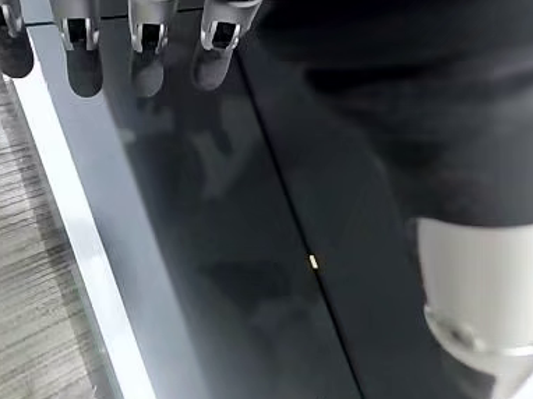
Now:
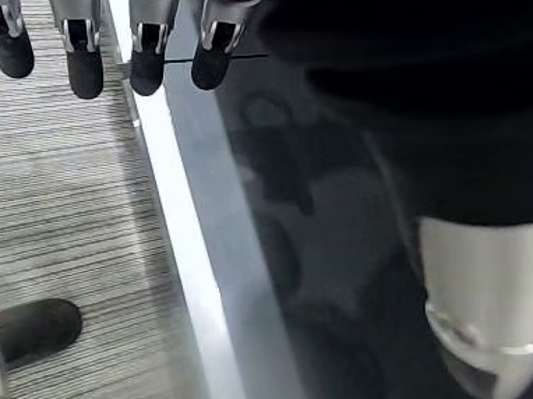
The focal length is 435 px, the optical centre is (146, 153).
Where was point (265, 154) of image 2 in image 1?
[144, 114]
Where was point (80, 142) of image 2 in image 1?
out of view
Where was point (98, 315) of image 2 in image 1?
out of view
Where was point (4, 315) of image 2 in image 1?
out of view
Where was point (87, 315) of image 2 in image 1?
out of view
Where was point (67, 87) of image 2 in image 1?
out of view
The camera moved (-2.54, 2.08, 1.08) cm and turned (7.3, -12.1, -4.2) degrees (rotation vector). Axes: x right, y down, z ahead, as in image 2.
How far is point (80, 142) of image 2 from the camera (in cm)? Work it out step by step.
Match in image 1: out of view, so can't triangulate
Depth ~ 56.4 cm
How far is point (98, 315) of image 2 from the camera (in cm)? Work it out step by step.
Match in image 1: out of view, so can't triangulate
Depth ~ 50.8 cm
